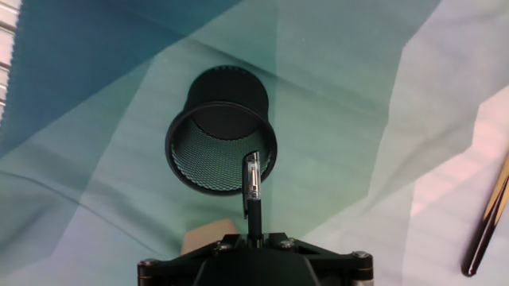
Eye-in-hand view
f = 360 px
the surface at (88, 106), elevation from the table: 0.00 meters
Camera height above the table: 0.35 meters
